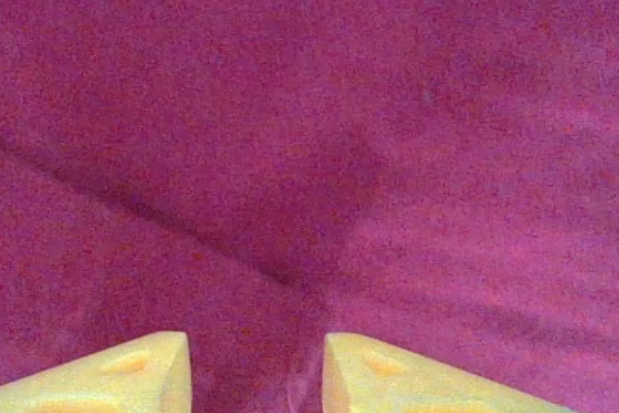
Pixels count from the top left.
Operator: how far forward along the tool axis is the red cloth near <259, 84> relative to the finger tips
Robot: Approx. 2.0cm.
